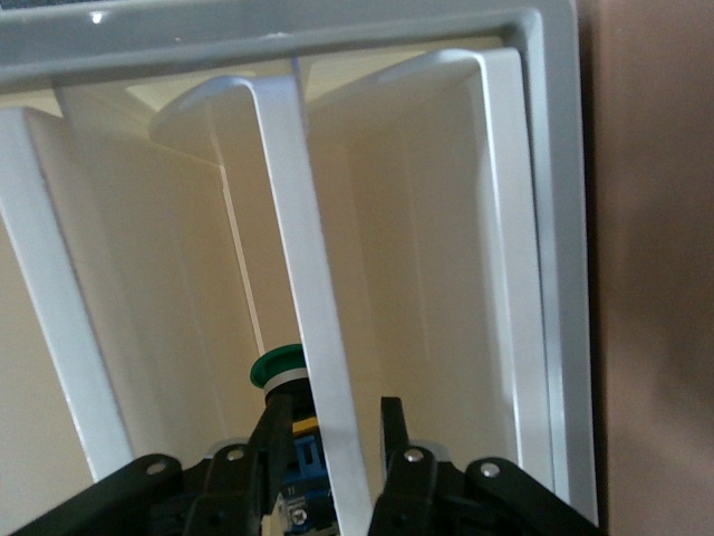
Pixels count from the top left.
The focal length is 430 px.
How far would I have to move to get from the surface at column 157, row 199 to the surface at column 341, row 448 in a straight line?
about 134 millimetres
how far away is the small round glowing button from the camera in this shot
I can't tell, because I don't see any small round glowing button.
